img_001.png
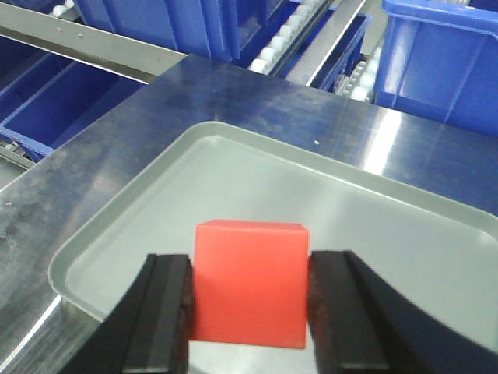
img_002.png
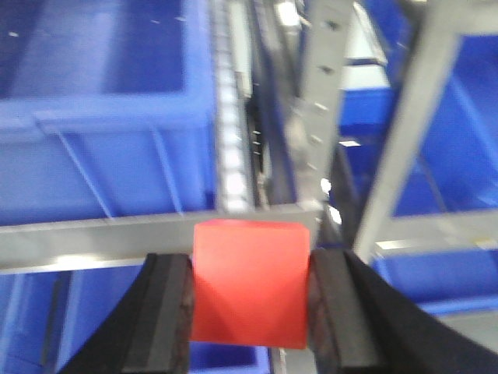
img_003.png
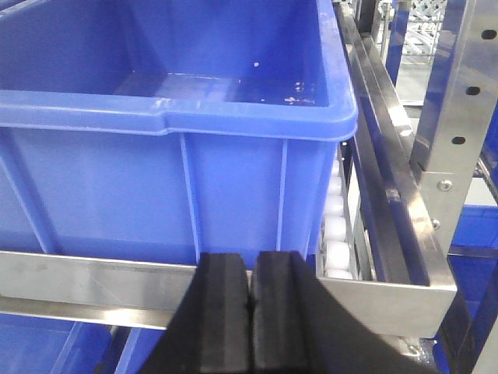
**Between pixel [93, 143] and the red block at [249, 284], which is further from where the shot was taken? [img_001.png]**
pixel [93, 143]

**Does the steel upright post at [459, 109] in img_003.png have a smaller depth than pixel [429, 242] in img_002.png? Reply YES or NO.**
YES

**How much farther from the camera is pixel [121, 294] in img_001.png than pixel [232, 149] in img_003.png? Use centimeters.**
4.8 cm

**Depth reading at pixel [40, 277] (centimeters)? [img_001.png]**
31.8 cm

